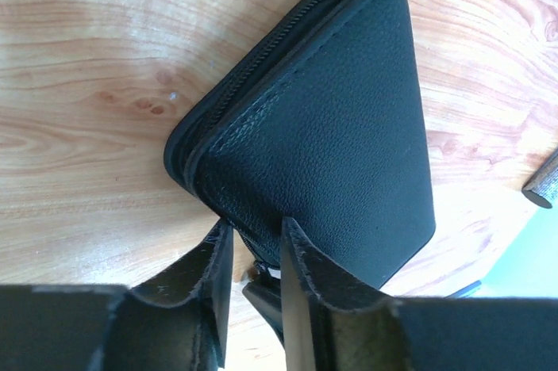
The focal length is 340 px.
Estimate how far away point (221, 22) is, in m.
0.111
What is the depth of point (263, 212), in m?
0.142
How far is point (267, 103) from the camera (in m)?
0.121
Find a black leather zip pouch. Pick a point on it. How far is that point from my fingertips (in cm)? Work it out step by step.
Where the fingertips would meet: pixel (257, 224), depth ≈ 14.9 cm
Black leather zip pouch: pixel (297, 145), depth ≈ 13.8 cm
Forward = object depth − fingertip depth = 13.8 − 14.9 = -1.1 cm
Right of the fingertips ≈ 1.6 cm
Down from the fingertips ≈ -3.3 cm
Straight-line distance = √(forward² + right² + down²) = √((-1.1)² + 1.6² + (-3.3)²) = 3.8 cm
